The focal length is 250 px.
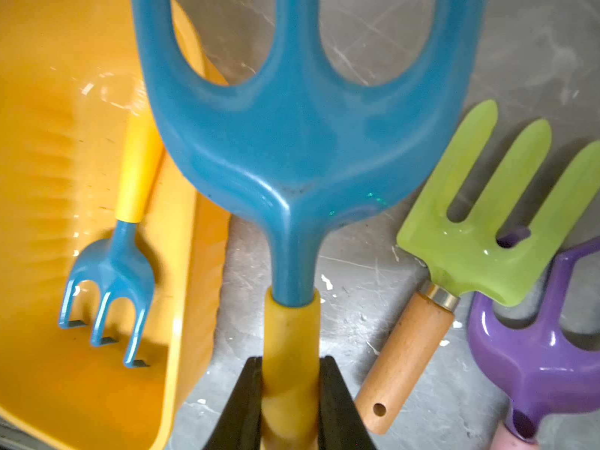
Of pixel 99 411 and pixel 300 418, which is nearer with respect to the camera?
pixel 300 418

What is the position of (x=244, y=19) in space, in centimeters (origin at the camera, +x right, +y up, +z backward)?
(-3.8, 12.8, -16.7)

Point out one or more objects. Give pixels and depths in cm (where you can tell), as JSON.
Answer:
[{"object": "small rake", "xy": [111, 268], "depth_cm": 17.1}, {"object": "storage box", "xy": [14, 136], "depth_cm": 16.0}, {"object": "blue rake", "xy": [291, 149]}]

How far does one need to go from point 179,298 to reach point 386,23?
7.22 inches

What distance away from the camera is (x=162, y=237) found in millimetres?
189

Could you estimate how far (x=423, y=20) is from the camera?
0.150 metres

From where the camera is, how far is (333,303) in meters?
0.174

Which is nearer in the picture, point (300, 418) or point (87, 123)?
point (300, 418)

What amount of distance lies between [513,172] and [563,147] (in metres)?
0.029

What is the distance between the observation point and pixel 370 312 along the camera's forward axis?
0.170 meters

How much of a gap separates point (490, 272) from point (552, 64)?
10.7cm

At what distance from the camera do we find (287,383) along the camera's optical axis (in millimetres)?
71

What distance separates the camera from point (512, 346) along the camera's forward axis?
15.1cm

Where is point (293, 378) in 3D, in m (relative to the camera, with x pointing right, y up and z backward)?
(-0.002, -0.041, -0.071)

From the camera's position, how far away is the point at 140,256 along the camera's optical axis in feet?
0.593

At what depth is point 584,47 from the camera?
138 millimetres

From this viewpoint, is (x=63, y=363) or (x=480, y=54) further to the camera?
(x=63, y=363)
